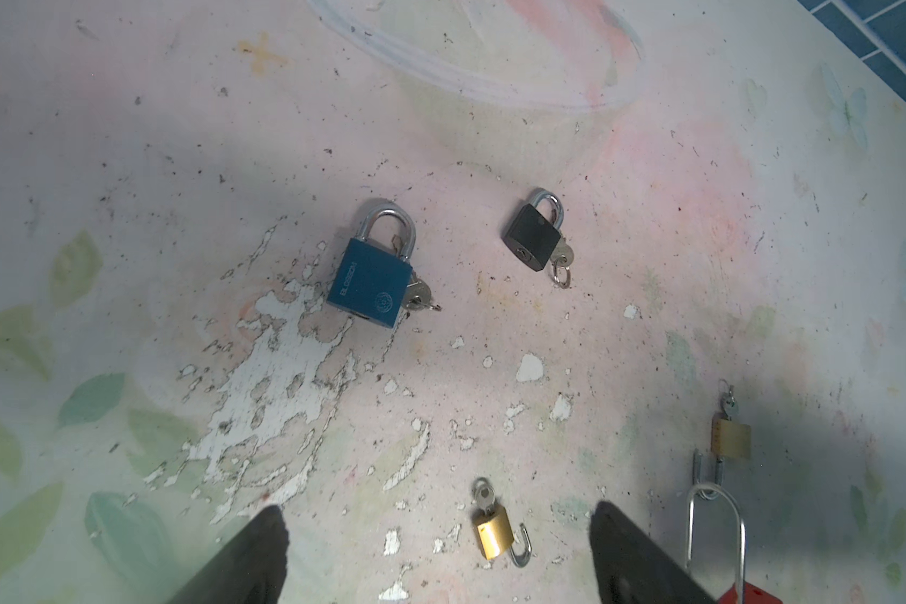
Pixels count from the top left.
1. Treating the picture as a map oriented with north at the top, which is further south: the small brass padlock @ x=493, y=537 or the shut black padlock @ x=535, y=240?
The small brass padlock.
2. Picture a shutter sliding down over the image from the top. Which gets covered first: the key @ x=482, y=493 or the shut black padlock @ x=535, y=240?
The shut black padlock.
